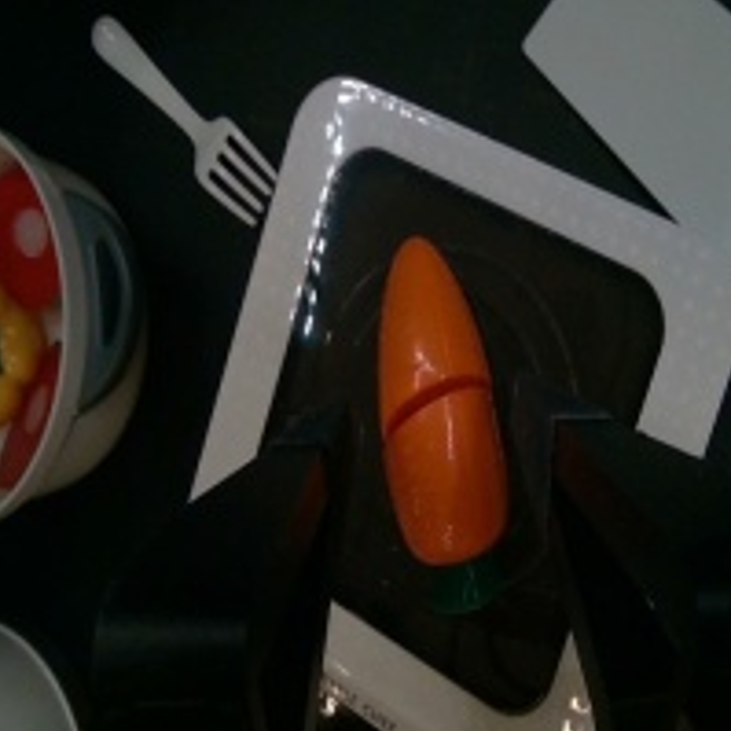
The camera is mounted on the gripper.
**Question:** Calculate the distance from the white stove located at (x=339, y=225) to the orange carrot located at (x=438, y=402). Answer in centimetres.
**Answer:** approximately 6.8 cm

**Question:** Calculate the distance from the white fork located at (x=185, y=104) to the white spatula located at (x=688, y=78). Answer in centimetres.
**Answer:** approximately 18.4 cm

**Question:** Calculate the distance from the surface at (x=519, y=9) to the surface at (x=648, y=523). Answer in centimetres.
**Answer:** approximately 16.1 cm

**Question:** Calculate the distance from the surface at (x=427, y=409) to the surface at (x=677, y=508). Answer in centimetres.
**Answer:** approximately 7.7 cm

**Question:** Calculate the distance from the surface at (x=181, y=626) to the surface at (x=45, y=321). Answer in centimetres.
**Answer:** approximately 16.7 cm

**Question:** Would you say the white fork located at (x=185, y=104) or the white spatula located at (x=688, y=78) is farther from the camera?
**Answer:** the white fork

